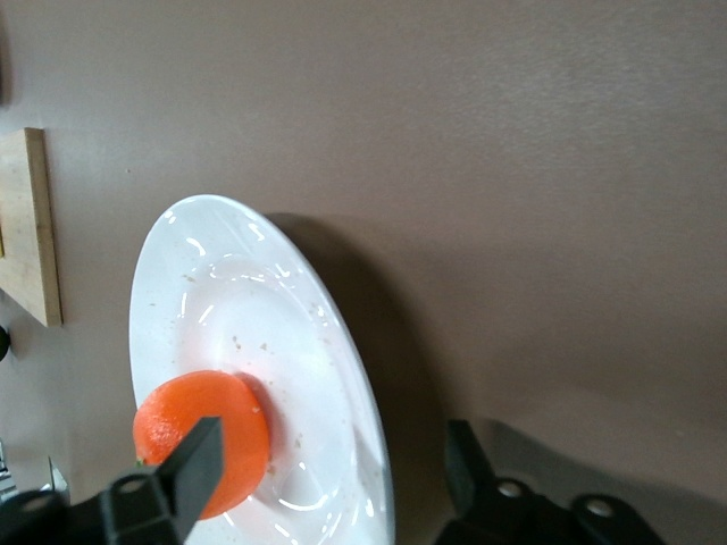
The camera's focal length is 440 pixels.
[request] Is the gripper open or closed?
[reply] The gripper is open.
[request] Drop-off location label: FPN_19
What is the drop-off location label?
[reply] The drop-off location label is FPN_19.
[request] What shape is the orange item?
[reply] Round, like a ball
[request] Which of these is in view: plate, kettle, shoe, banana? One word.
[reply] Plate
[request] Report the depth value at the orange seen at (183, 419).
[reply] Depth: 201 millimetres.
